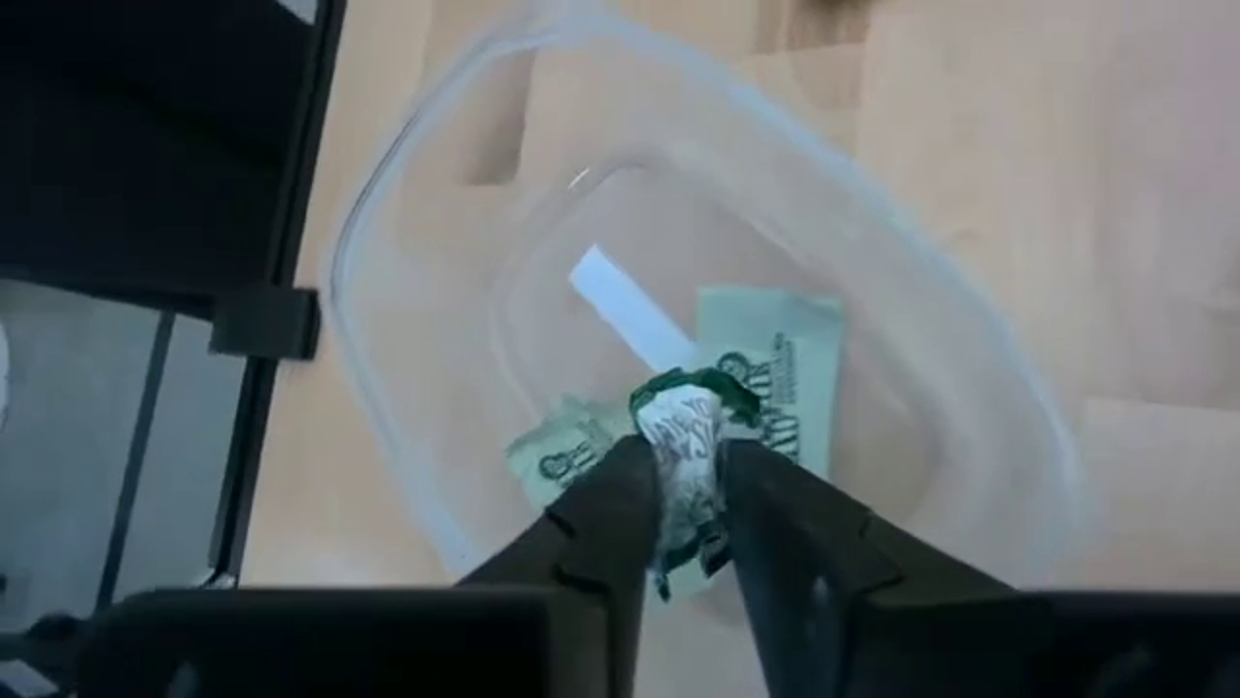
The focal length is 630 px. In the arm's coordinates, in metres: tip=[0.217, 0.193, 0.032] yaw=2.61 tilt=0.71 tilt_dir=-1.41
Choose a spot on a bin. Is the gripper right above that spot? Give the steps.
Bin: pixel (405, 231)
Spot straight below the gripper: (683, 459)
Error right in the picture ≈ -0.110 m
Error up in the picture ≈ 0.071 m
Picture right, in the arm's axes = (cos(yaw), sin(yaw)) = (cos(2.61), sin(2.61)) = (-0.862, 0.507)
Picture up, in the arm's axes = (-sin(yaw), cos(yaw)) = (-0.507, -0.862)
Move = error right * picture right + error up * picture up = -0.110 * (-0.862, 0.507) + 0.071 * (-0.507, -0.862) = (0.059, -0.117) m
Target = tip + move = (0.217, 0.193) + (0.059, -0.117) = (0.276, 0.076) m
Distance to move = sqrt(0.059^2 + (-0.117)^2) = 0.131 m
Lined up (within 0.02 m)? 0.131 >= 0.02, so no
